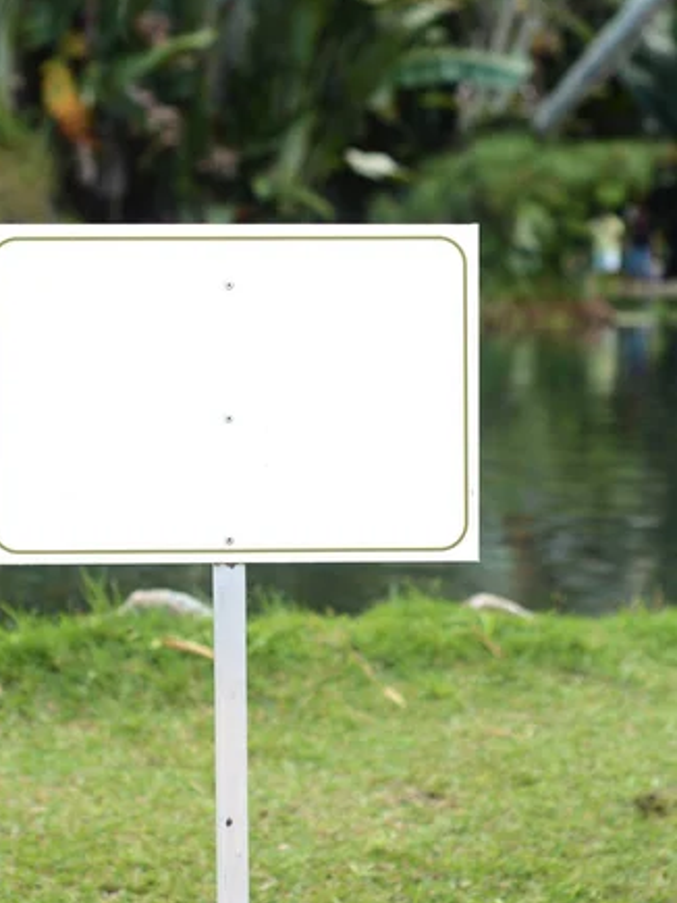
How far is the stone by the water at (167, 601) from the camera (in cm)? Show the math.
Endpoints: (124, 600), (212, 609)
Actual span ≈ 25.0 cm
Apparent span = sqrt((212 - 124)^2 + (609 - 600)^2) = 88 px
Focal length ≈ 2010 px
Depth = focal length * actual span / apparent span = 2010 * 25.0 / 88 = 571.0 cm
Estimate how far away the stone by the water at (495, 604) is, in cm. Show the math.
Endpoints: (465, 602), (534, 614)
Actual span ≈ 21.0 cm
Apparent span = sqrt((534 - 465)^2 + (614 - 602)^2) = 70 px
Depth = focal length * actual span / apparent span = 2010 * 21.0 / 70 = 603.0 cm
